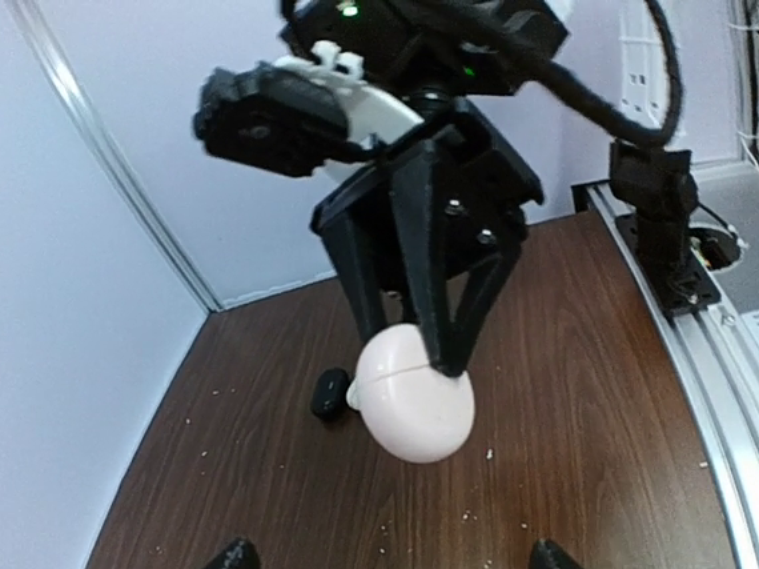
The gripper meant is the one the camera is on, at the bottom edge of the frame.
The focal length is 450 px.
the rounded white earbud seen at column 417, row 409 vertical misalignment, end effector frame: 6 millimeters up
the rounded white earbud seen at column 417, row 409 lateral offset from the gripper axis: 8 millimeters to the right
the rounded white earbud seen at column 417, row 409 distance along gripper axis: 56 millimeters
